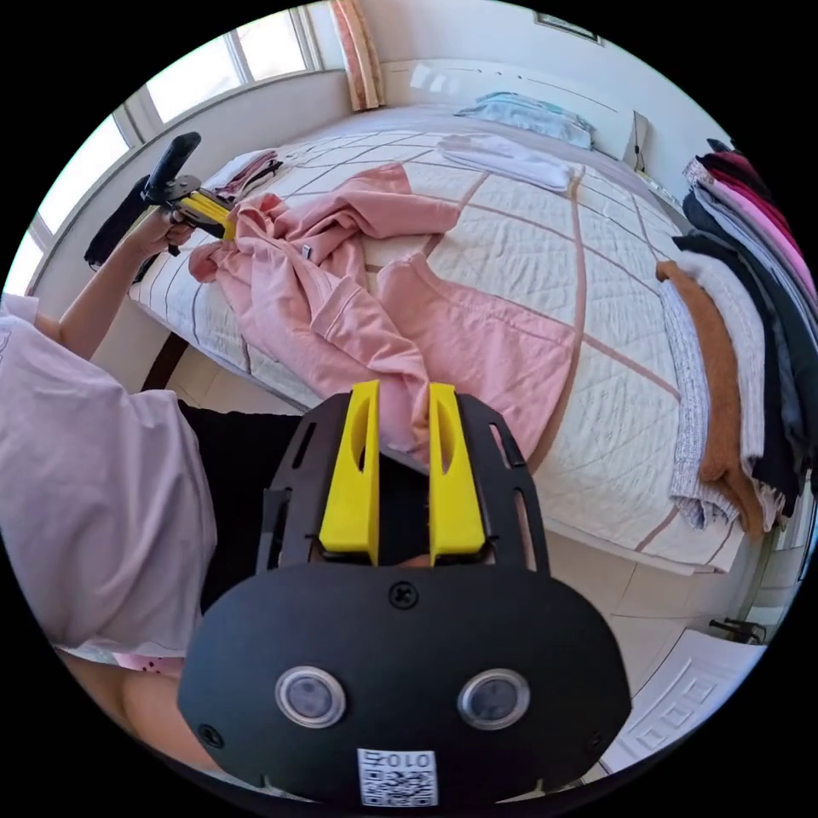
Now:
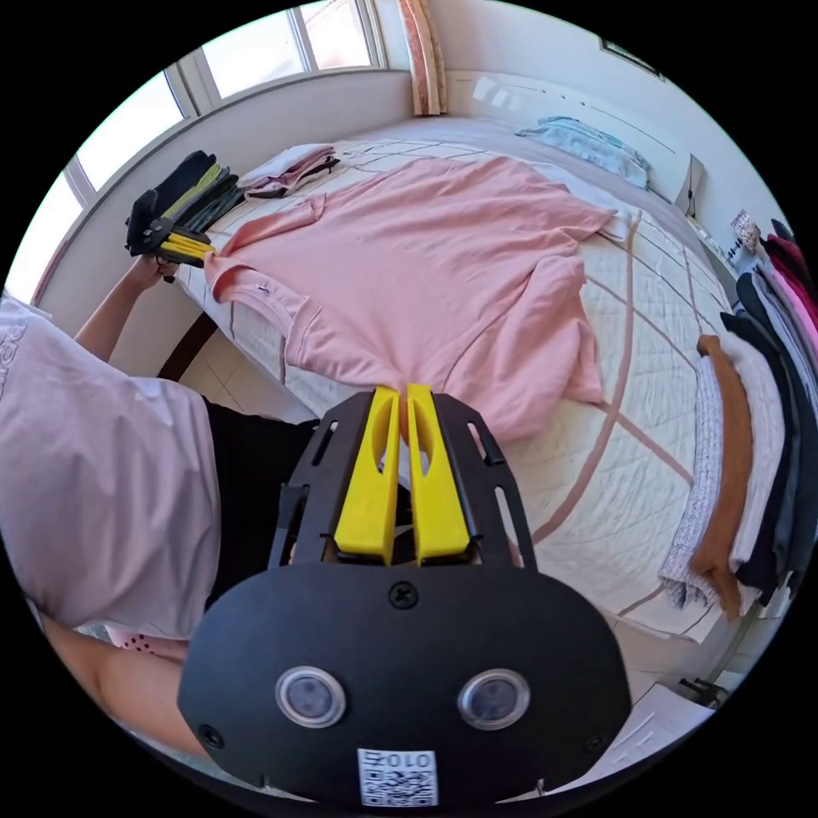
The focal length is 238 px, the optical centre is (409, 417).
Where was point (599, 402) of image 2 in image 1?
[560, 324]
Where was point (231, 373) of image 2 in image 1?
[206, 392]
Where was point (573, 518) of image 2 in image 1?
[559, 443]
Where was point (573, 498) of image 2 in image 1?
[554, 421]
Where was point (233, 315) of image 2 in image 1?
[196, 319]
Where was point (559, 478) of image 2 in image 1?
[534, 402]
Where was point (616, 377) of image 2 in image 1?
[574, 301]
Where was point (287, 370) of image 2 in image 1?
[251, 357]
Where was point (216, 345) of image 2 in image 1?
[188, 367]
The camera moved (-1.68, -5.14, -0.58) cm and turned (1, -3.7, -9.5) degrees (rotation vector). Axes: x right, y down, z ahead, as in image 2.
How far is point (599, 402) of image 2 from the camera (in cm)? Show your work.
In image 1: (560, 324)
Lens distortion: too large to triangulate
Estimated depth ≈ 21.9 cm
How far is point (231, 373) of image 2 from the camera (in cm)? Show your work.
In image 1: (206, 392)
Lens distortion: too large to triangulate
Estimated depth ≈ 112.9 cm
